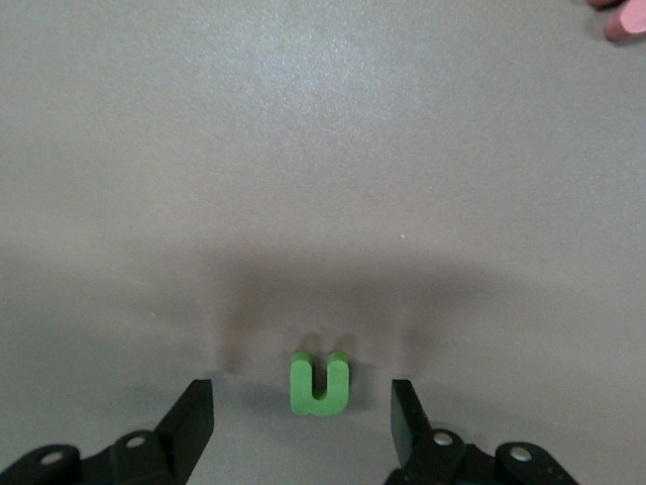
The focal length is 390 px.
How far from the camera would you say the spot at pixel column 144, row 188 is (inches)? 5.8
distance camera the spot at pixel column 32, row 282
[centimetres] 15.4
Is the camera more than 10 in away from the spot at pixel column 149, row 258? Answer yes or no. No.
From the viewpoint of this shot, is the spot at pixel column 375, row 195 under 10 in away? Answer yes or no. Yes.
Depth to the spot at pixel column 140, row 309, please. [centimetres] 15.6
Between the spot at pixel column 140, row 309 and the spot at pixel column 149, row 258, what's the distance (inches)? 0.9
